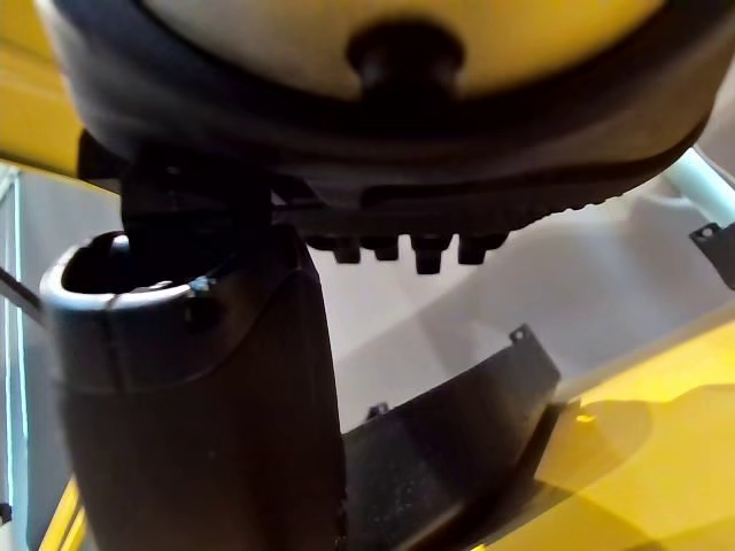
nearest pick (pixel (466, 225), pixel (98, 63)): Pixel (98, 63).
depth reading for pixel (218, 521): 5.6 centimeters.
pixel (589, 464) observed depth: 7.4 centimeters.
